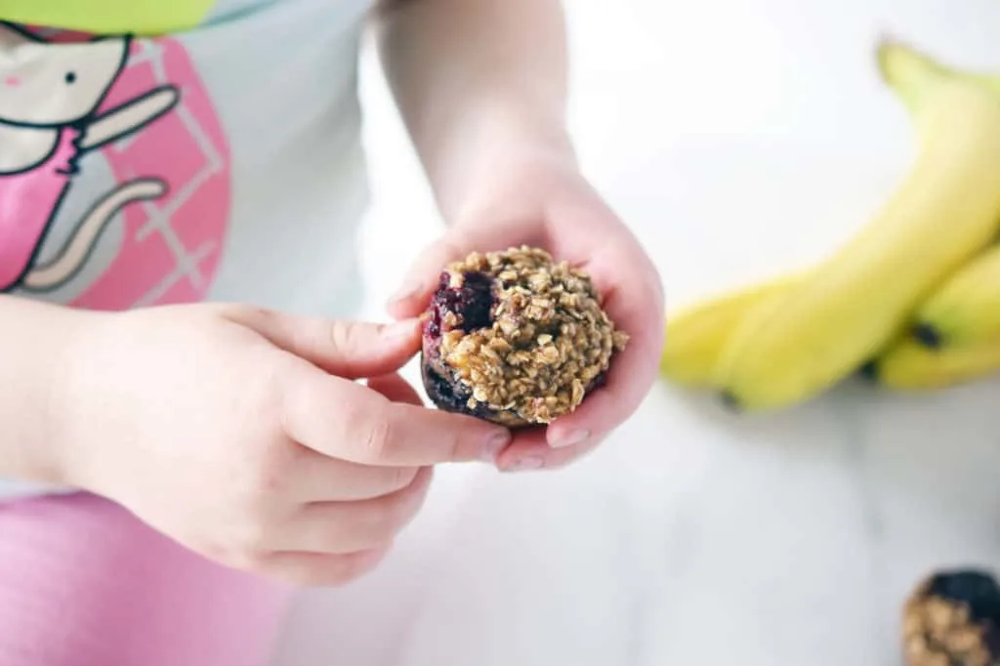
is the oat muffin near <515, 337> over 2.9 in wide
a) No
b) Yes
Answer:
a)
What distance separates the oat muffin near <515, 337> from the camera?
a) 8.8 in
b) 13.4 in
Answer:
b)
